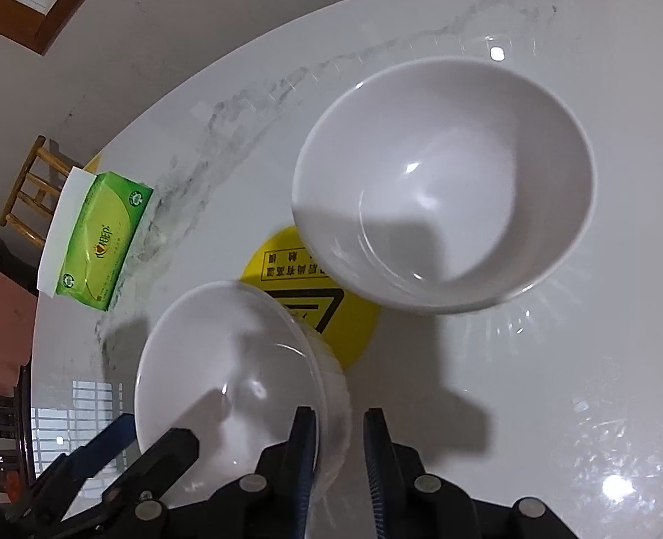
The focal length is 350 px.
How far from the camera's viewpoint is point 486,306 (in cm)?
9.3

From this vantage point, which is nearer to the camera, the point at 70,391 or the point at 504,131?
the point at 504,131

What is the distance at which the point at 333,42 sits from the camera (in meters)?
0.27

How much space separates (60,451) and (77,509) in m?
0.09

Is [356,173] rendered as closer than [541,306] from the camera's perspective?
No

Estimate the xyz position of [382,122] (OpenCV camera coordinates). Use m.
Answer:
(0.024, -0.071, 0.154)

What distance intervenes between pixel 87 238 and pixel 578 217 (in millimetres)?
360

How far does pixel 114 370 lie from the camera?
27.3 centimetres

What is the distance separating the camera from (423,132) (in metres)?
0.16

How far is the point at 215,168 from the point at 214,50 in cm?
81.7

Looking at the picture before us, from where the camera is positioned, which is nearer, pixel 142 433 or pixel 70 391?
pixel 142 433

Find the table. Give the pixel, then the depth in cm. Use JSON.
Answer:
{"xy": [622, 330], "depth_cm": 11.4}

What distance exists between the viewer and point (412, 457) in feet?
0.28

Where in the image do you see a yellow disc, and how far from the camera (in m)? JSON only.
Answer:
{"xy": [311, 297], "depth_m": 0.192}

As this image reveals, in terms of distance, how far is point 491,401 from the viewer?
134 mm

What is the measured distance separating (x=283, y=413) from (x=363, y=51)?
27.0 centimetres

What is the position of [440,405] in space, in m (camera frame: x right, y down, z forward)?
(0.051, 0.061, 0.143)

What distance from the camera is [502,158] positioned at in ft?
0.52

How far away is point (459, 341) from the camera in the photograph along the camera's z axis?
149 millimetres
